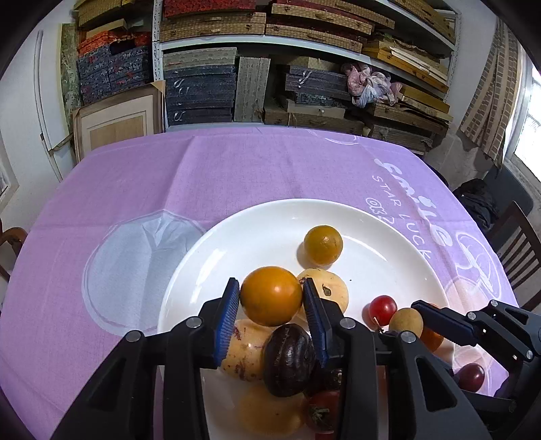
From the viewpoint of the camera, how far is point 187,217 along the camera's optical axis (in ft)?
0.769

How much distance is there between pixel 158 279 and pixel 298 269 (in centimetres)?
13.7

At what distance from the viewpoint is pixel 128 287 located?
6.54 inches

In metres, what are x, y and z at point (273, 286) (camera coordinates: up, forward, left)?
(-0.027, 0.101, -0.001)

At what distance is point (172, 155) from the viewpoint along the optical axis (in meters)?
0.337

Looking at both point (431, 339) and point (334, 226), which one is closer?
point (431, 339)

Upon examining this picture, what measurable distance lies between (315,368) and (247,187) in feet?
0.780

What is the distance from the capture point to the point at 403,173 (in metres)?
0.384

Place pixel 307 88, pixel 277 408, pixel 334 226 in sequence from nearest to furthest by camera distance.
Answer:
pixel 277 408 → pixel 334 226 → pixel 307 88

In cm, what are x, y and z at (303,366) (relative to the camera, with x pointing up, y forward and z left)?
(-7.5, 9.7, -1.8)

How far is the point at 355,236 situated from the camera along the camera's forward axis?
8.35 inches

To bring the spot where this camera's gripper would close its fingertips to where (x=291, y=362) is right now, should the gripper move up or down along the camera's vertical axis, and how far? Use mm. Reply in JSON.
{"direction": "down", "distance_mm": 35}

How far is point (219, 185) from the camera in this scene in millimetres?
283

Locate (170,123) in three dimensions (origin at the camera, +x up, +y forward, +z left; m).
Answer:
(0.609, 0.966, 0.576)

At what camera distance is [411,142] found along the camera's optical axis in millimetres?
1082

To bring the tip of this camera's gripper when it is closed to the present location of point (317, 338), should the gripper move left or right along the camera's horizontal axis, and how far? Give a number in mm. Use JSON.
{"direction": "right", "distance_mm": 19}

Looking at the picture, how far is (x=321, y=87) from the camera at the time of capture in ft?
3.027

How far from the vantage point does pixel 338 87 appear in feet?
3.037

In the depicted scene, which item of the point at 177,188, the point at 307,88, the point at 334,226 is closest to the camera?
the point at 334,226

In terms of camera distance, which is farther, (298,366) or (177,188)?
(177,188)

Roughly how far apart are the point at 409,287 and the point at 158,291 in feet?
0.826

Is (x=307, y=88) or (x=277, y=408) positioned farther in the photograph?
(x=307, y=88)

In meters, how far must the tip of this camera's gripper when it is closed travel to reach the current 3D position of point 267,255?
0.065

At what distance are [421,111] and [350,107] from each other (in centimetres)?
49.6

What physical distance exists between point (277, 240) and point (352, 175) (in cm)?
22.0

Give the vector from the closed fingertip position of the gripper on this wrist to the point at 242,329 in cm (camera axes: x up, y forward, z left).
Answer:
(-2.7, -1.2, 1.8)
